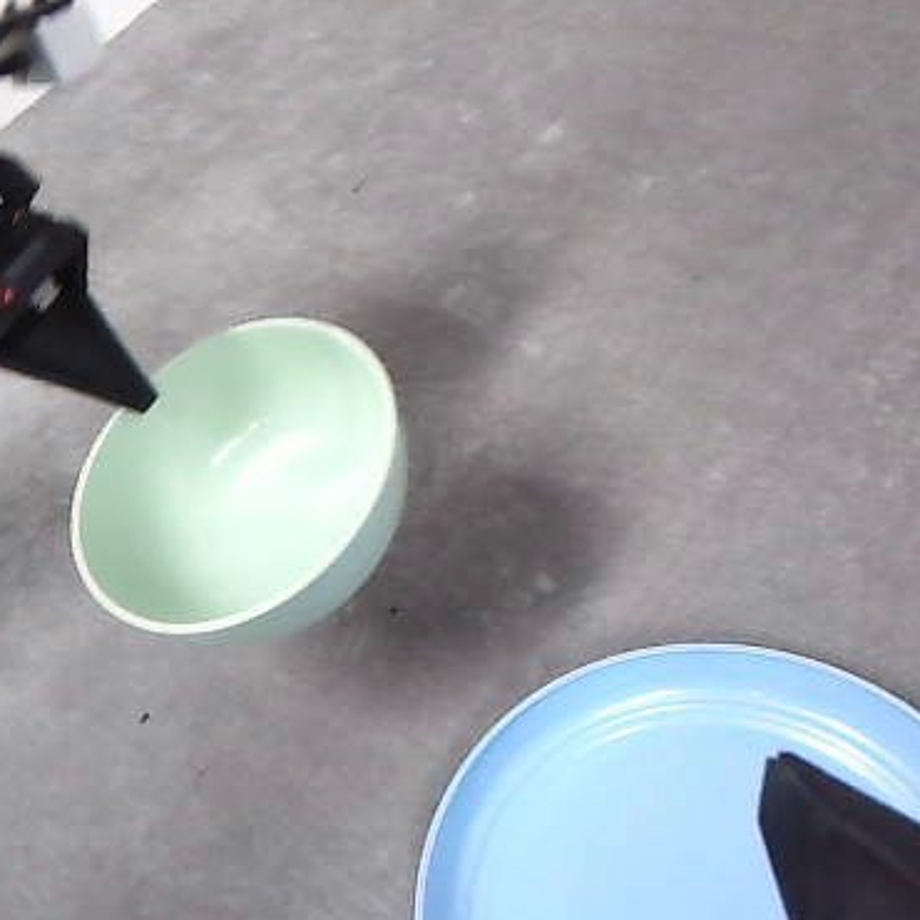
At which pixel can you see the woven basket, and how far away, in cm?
This image doesn't seem to have a woven basket in it.
How far do I need to slide sideways to line up with the plate @ (x=727, y=903)? Measure in cm.
Looks like 13.1 cm to the right.
Where in the image do you see the bowl, and how far from the camera (in cm)?
(x=242, y=481), 48.6 cm
